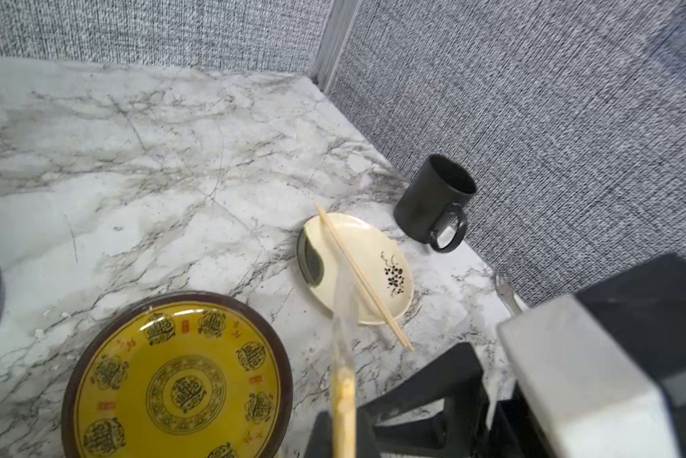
Input: To bring the yellow plate seen at [178, 395] to the black mug seen at [435, 197], is the motion to the right or to the left in the image? Format: JSON
Output: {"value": "right"}
Input: Please say whether the black mug seen at [435, 197] is narrow enough for gripper fingers that open to 2 inches. Format: JSON
Output: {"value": false}
Input: Moving the black mug seen at [435, 197] toward the yellow plate seen at [178, 395]: up or down, as seen in the picture? Format: JSON
Output: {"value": "down"}
Input: As seen in the frame, should the yellow plate seen at [178, 395] be carried up or down to reach the cream plate seen at [378, 252]? Format: JSON
Output: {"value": "up"}
